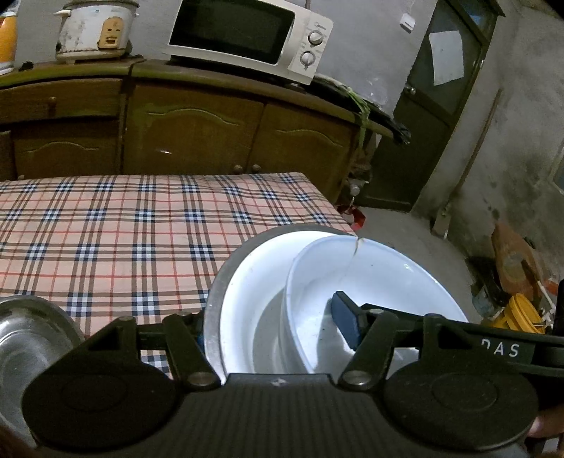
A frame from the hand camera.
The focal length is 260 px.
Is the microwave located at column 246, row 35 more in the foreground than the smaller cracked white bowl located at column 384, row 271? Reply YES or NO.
NO
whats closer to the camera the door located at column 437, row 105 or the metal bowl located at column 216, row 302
the metal bowl
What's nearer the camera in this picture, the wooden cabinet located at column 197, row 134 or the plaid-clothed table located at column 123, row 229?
the plaid-clothed table
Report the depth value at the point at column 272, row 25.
57.2 cm
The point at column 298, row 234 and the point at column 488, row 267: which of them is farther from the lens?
the point at column 488, row 267
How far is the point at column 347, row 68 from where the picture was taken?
109.5 cm
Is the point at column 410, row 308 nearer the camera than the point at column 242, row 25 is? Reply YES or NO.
YES
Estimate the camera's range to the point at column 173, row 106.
58.7 cm
